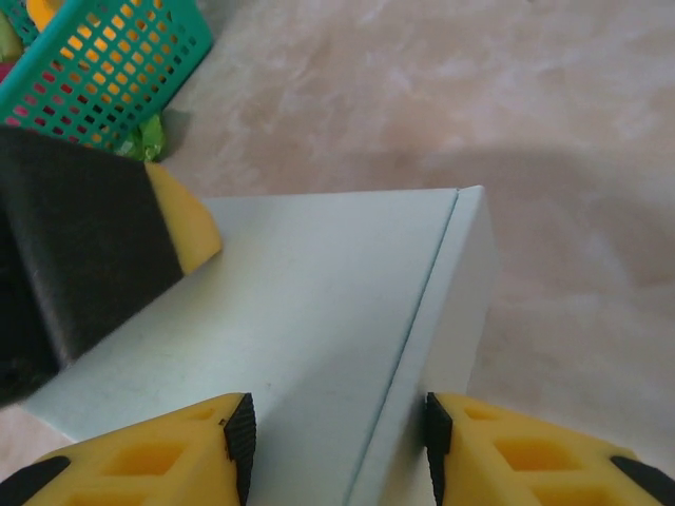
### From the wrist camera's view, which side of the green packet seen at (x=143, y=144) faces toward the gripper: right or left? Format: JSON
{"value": "right"}

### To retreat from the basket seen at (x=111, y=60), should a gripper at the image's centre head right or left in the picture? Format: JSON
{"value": "right"}

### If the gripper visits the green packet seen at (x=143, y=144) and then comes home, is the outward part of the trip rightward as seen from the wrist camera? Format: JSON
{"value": "no"}

